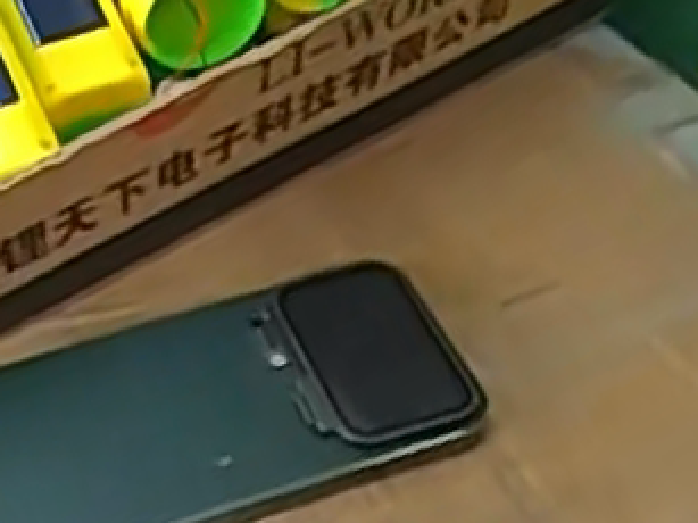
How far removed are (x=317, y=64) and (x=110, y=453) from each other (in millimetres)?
159

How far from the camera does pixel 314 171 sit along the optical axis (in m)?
0.57

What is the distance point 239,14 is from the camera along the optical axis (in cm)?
53.7

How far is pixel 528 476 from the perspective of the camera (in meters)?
0.48

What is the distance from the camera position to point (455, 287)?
0.53 metres

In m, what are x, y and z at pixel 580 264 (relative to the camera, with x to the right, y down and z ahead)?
(0.080, 0.001, 0.547)

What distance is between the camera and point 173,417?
0.47 m

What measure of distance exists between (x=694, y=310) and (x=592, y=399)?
56 millimetres

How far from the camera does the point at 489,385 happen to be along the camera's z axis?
50.2cm

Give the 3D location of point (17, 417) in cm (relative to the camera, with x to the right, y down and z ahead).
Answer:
(-10.7, 5.1, 46.8)

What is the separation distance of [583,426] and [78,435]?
0.16 metres

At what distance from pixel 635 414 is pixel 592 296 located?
5.2 cm

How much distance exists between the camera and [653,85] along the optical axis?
61.7 cm

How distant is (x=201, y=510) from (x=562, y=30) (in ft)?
0.90

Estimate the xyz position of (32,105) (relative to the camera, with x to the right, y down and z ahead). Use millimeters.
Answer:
(-105, -52, 479)

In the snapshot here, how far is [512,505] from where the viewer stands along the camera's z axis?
0.47 m

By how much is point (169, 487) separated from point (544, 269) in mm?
167

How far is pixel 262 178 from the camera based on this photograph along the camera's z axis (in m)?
0.55
